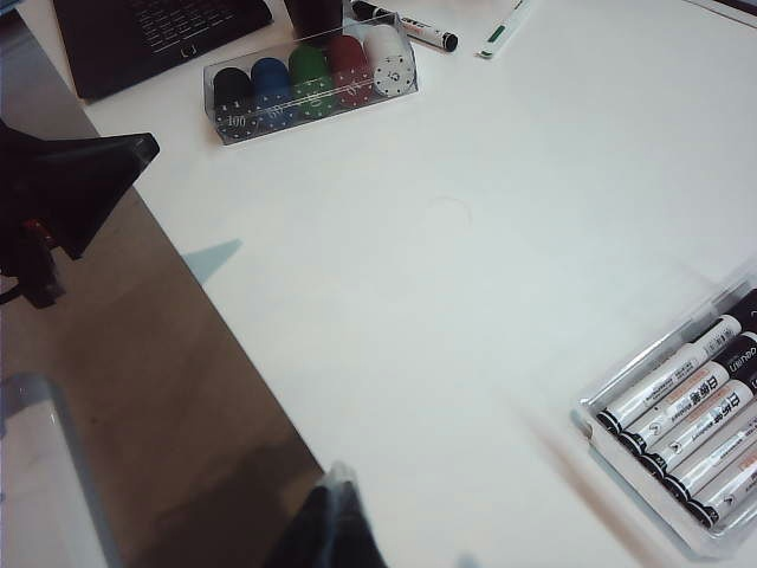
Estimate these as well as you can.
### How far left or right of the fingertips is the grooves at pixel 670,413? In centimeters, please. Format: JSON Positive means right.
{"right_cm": 17}

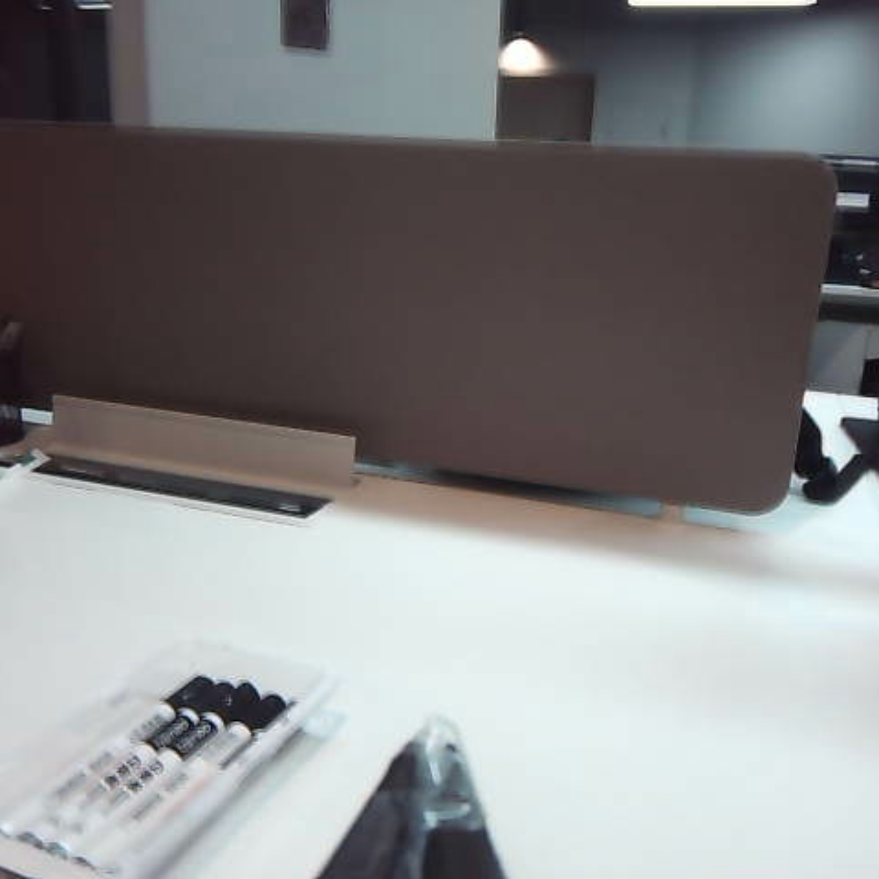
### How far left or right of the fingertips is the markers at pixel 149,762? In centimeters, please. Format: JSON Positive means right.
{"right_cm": -17}

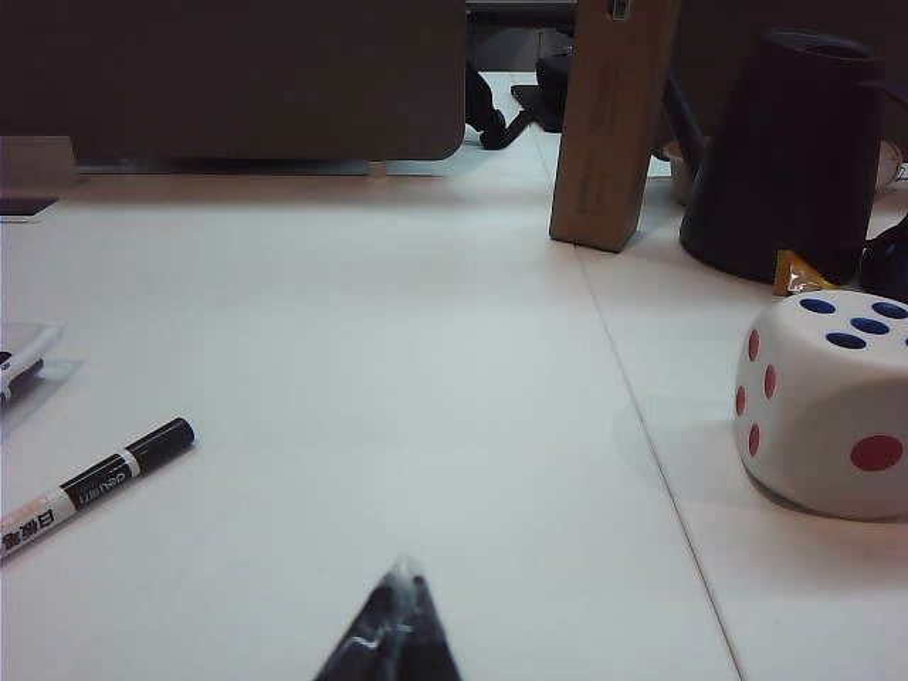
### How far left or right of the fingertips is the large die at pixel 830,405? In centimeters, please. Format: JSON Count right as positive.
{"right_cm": 16}

